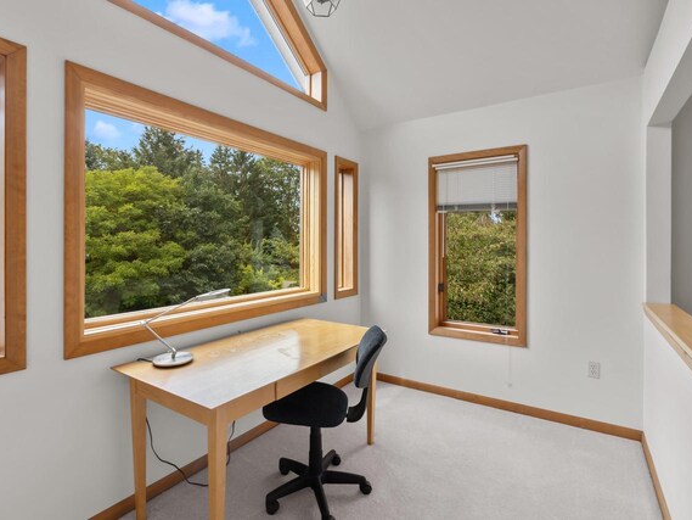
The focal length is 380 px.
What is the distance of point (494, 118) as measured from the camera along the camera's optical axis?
297 cm

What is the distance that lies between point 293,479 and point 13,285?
157 cm

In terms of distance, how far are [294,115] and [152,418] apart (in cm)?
220

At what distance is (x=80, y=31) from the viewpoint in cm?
164

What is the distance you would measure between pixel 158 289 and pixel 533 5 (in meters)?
2.81

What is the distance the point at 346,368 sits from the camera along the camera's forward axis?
3.51 m

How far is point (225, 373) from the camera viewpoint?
1738 millimetres

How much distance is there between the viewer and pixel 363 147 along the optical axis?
144 inches

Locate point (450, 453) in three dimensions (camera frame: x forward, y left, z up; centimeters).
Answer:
(235, -65, -121)

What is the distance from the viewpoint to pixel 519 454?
7.66ft

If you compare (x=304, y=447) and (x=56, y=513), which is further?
(x=304, y=447)

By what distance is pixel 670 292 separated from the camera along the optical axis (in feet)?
7.79

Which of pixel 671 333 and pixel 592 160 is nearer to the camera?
pixel 671 333

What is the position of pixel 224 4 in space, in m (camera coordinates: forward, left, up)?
(2.43, 0.79, 1.65)

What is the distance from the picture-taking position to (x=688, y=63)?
5.25 ft

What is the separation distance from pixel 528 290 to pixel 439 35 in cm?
196

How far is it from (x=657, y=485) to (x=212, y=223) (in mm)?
2921

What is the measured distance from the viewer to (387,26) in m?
2.67

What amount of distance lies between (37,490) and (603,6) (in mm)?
3710

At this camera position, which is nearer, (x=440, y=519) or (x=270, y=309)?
(x=440, y=519)

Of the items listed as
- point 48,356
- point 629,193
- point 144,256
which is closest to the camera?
point 48,356

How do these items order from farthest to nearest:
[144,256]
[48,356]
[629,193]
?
[629,193]
[144,256]
[48,356]

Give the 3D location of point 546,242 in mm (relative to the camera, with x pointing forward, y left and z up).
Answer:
(2789, -1492, 126)
